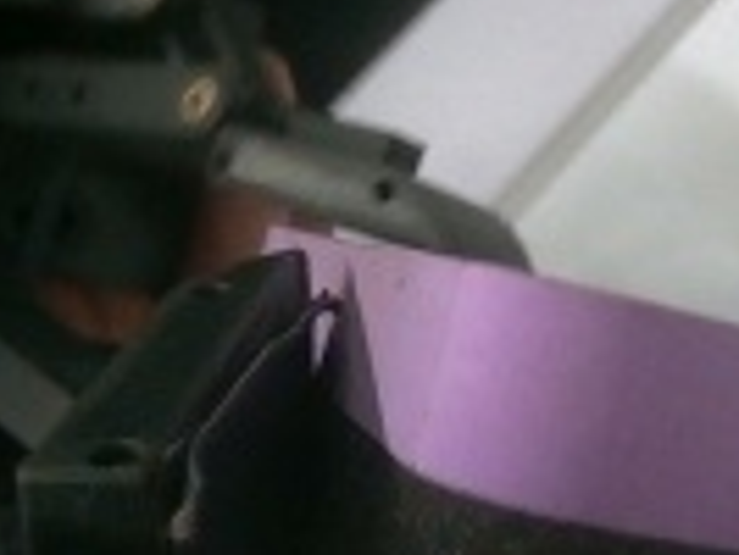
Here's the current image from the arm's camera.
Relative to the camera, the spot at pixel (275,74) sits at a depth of 17.6 cm.
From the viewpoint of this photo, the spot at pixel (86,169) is 19.7 cm away.
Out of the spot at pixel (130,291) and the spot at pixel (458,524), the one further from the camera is the spot at pixel (130,291).
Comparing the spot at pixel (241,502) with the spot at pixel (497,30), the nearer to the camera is the spot at pixel (241,502).
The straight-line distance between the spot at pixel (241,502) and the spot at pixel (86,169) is 13.0 cm.
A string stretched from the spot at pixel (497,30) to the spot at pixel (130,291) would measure 30.7 cm.
